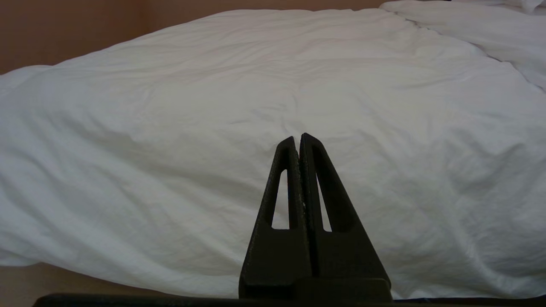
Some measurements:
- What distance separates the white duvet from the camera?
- 0.494 meters
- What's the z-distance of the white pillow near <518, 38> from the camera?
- 0.639 meters
